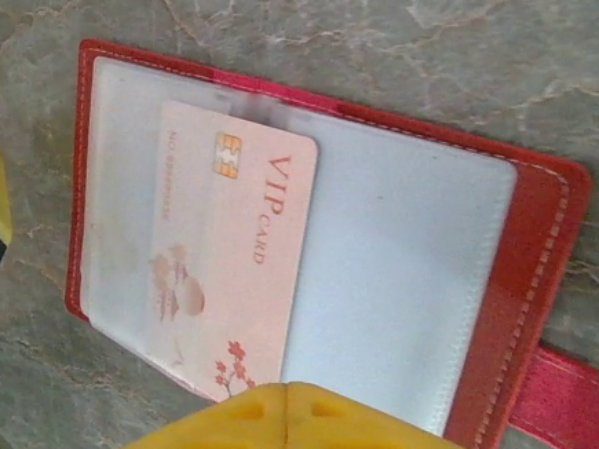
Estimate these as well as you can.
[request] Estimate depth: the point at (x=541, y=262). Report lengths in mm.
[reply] 115
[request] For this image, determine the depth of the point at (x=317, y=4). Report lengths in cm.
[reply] 13.3
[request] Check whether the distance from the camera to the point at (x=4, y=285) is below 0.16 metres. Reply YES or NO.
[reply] NO
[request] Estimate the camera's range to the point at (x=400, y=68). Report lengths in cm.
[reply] 12.5
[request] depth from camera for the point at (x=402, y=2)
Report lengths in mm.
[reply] 121
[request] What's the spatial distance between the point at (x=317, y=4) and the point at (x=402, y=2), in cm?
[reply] 2.3
